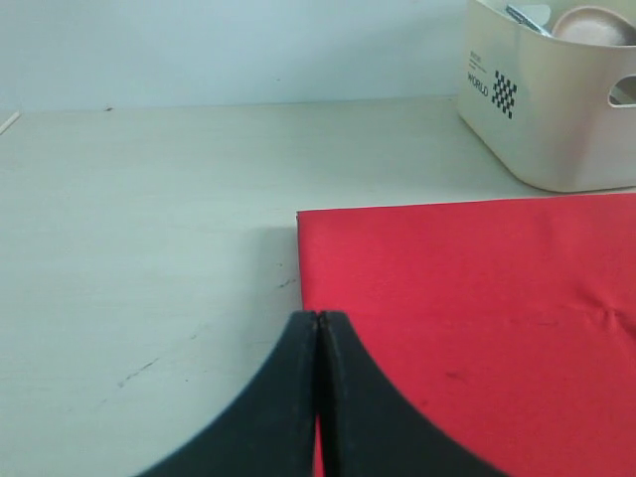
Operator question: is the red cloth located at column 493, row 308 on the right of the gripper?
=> Yes
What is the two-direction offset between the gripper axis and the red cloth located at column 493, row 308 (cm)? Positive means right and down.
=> [12.1, 10.7]
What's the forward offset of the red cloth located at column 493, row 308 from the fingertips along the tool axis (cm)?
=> 19.6
